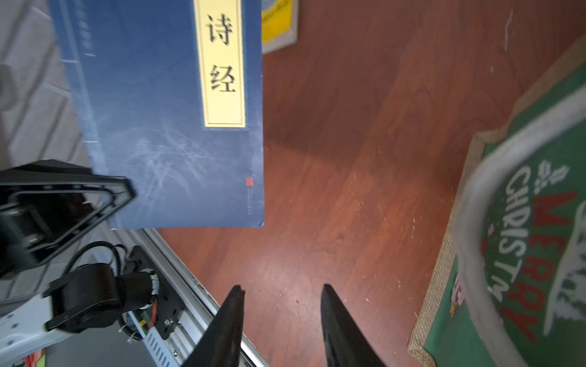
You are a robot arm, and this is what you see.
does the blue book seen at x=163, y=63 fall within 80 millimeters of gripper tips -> no
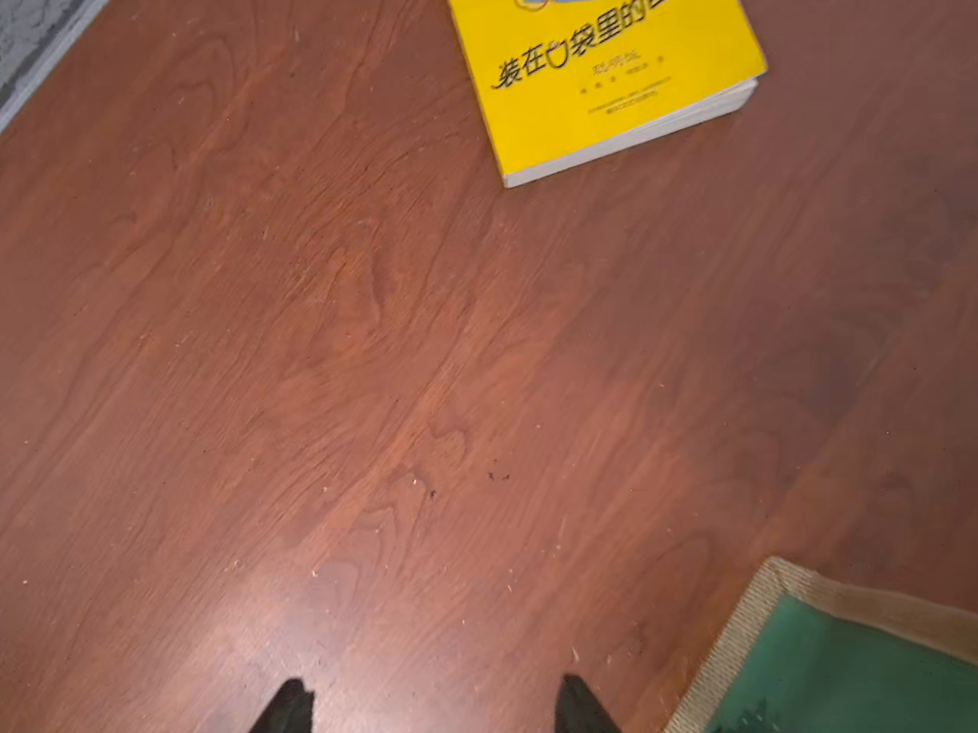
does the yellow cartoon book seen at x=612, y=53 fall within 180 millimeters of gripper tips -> no
